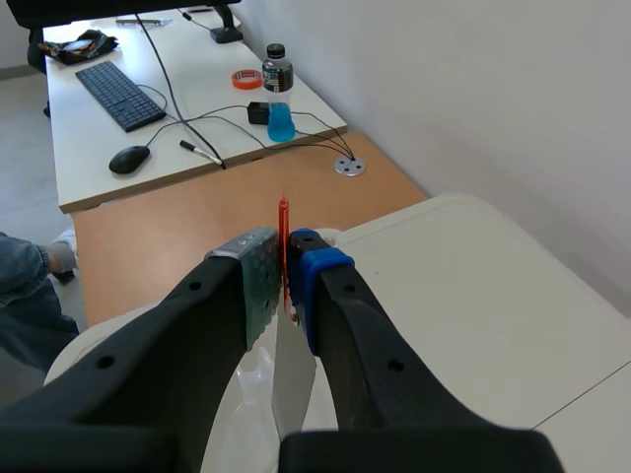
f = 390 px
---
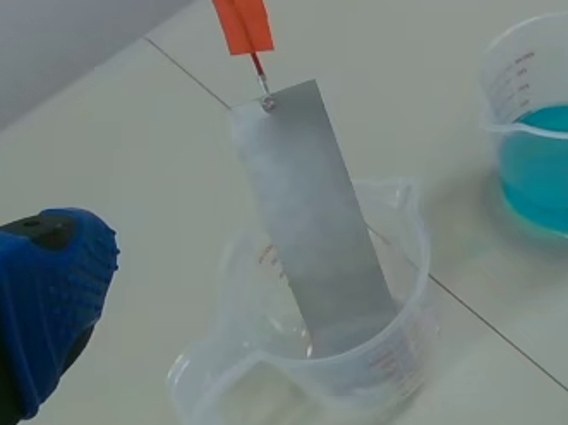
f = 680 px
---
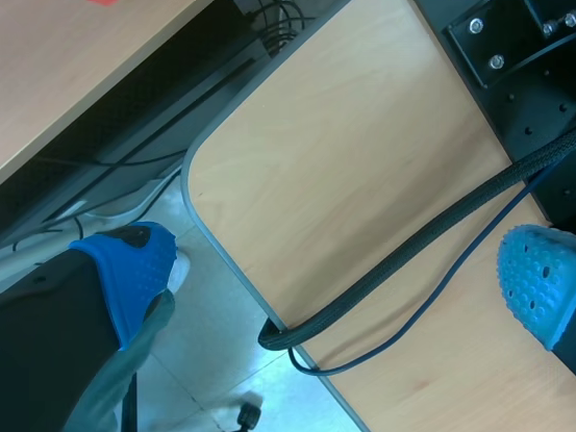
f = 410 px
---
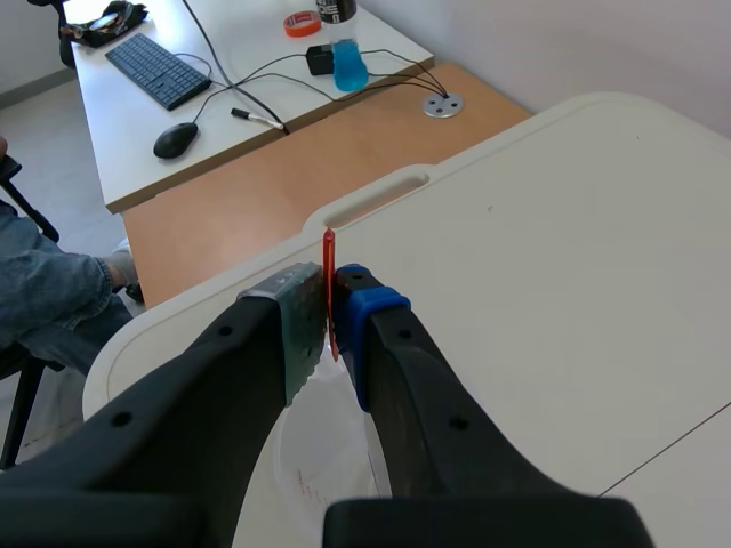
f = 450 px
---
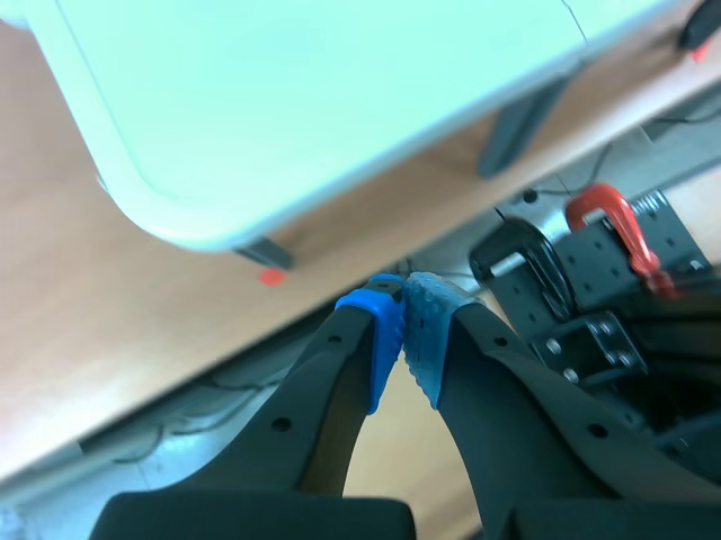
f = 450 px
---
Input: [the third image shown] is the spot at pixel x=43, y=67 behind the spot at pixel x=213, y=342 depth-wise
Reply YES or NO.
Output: NO
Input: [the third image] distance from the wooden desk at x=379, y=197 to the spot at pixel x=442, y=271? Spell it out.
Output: nine centimetres
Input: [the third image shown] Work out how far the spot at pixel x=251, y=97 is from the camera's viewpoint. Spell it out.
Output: thirty-two centimetres
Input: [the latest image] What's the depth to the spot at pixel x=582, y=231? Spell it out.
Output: forty-three centimetres
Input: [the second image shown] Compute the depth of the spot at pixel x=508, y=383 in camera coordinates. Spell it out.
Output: thirty-two centimetres
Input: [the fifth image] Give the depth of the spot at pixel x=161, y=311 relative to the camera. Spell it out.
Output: forty-seven centimetres
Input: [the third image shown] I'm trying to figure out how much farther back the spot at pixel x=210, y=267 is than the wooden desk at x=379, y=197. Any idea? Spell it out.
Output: seventy-five centimetres
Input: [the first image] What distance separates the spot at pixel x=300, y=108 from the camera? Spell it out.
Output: one hundred six centimetres
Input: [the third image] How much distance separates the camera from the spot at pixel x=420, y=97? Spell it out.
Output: thirty-two centimetres
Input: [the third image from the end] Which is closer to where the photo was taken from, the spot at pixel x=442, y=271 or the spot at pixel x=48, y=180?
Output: the spot at pixel x=442, y=271
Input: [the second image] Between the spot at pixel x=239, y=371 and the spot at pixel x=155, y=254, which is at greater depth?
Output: the spot at pixel x=155, y=254
